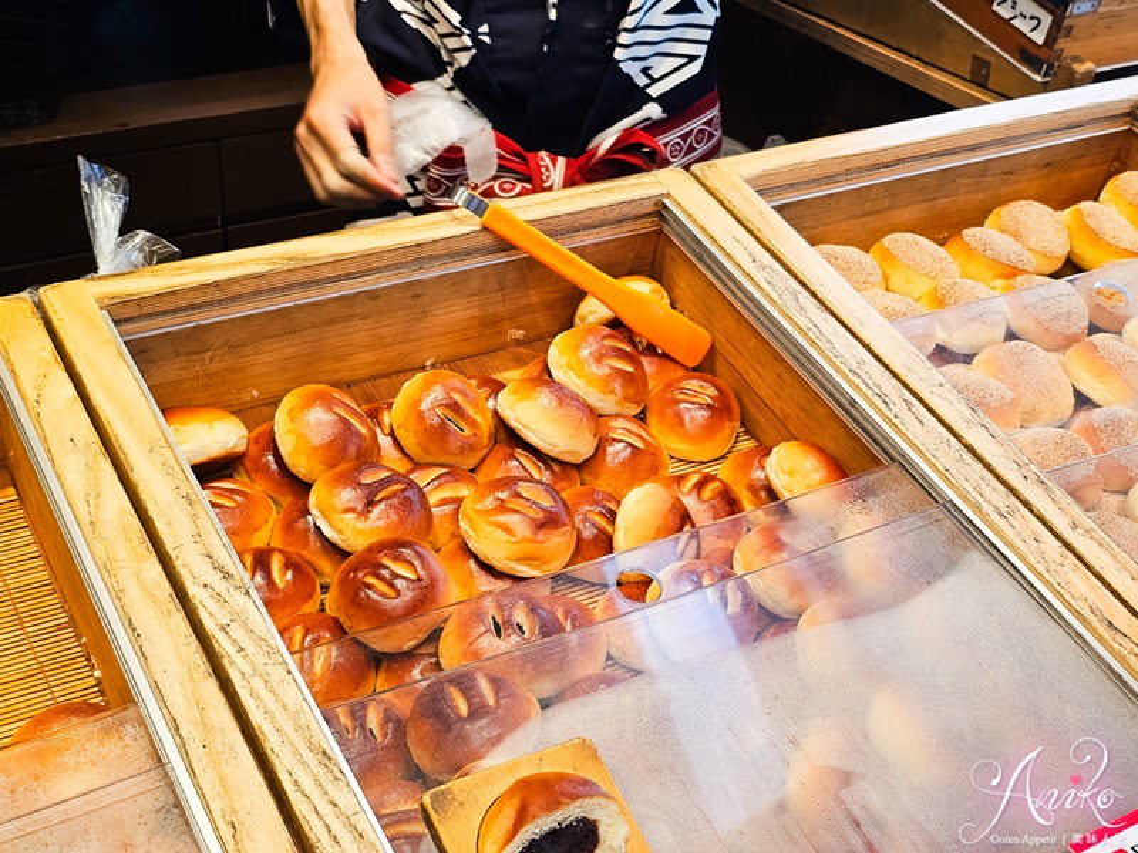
> please estimate depth for the orange serving tongs
The orange serving tongs lies at roughly 120 cm from the camera.
